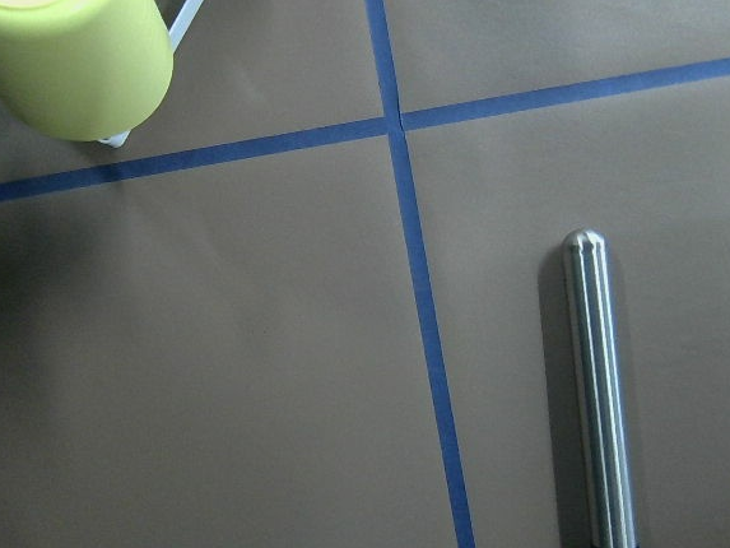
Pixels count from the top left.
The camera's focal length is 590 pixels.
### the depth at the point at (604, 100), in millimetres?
331

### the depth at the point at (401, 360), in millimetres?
336

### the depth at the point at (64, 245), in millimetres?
336

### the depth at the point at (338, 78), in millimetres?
333

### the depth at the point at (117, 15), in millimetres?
193

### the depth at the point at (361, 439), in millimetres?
337

